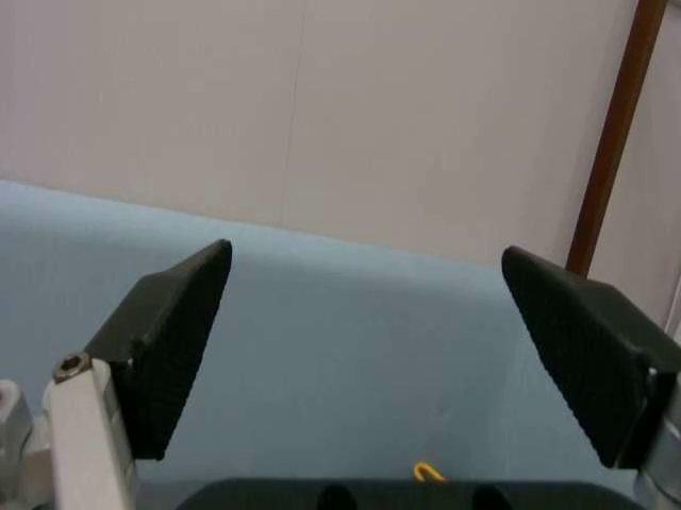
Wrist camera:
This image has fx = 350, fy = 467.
### Guess how far the spot at (117, 226) is from the lens. Measure in metres. A rough figure will do.
0.60m

### Range to the spot at (524, 429)? Measure in metres. A rough figure will do.
0.77m

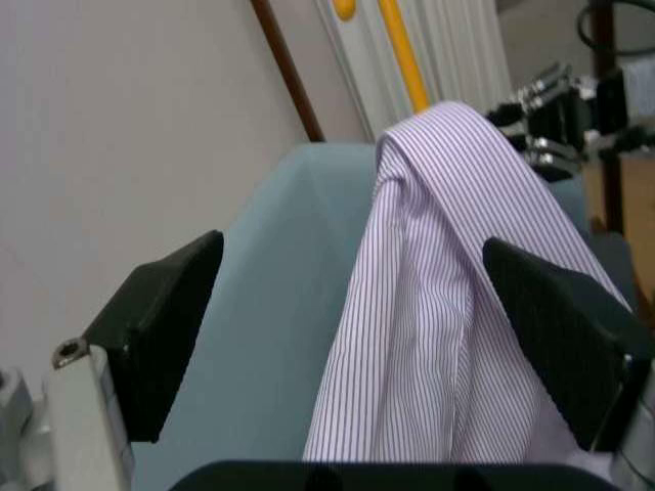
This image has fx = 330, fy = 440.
### Guess how far the spot at (478, 44) is from the lens. Measure in metres. A rough figure will do.
1.12m

### Range to the spot at (243, 328)? Measure in metres. A rough figure will do.
0.72m

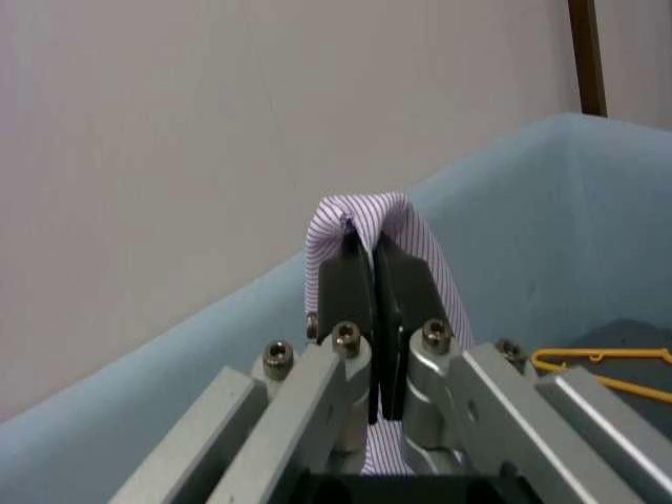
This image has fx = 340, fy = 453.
### Guess how far the spot at (98, 384) is from the lens. Measure in metres. A rough figure will do.
0.53m

### Range to the spot at (666, 202)? Measure in metres. A rough figure will do.
0.61m

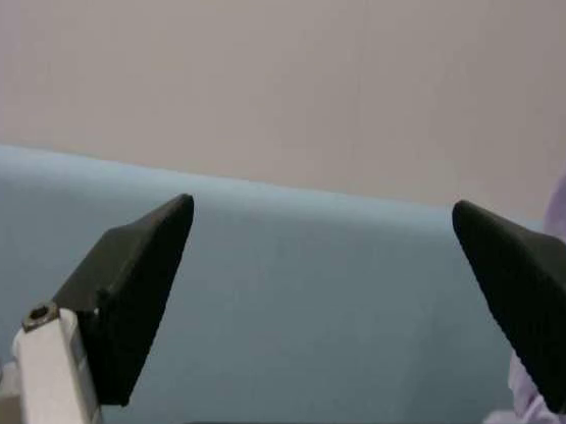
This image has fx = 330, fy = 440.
### Guess how far the spot at (174, 387) is from the lens. Measure in metres. A rough figure will do.
0.65m

### Range to the spot at (278, 60)? Measure in metres. A rough figure will do.
0.65m

